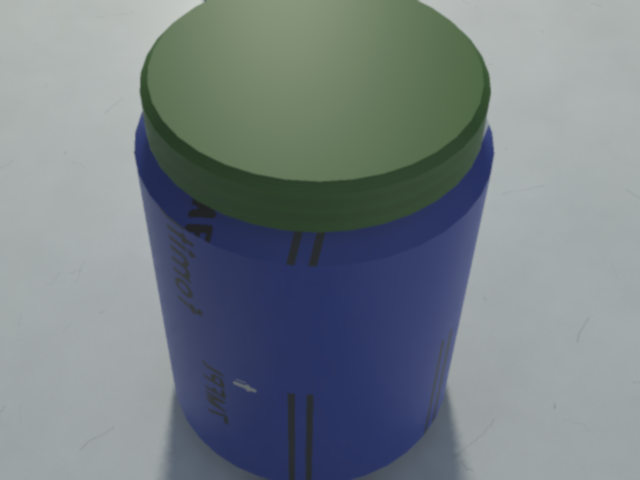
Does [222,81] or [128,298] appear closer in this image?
[222,81]

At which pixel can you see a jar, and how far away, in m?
[312, 223], 0.191 m

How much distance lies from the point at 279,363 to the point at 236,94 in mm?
66

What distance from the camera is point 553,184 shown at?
1.197 ft

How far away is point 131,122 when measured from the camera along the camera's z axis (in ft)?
1.267

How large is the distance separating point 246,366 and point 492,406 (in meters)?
0.101

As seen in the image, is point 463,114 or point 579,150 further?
point 579,150

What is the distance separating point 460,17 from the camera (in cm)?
44.5

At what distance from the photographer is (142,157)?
8.50 inches

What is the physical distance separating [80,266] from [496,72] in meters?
0.207

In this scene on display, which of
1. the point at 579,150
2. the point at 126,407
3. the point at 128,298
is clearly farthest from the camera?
the point at 579,150

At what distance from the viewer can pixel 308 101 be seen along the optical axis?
20.2 centimetres

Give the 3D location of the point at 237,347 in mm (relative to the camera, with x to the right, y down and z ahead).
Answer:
(-20, 26, 224)

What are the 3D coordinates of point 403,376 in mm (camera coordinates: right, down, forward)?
(22, 36, 238)

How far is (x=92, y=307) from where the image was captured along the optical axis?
31.7 centimetres

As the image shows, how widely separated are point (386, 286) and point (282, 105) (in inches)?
1.84

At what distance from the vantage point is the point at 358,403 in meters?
0.238

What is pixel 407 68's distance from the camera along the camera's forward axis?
0.211 metres
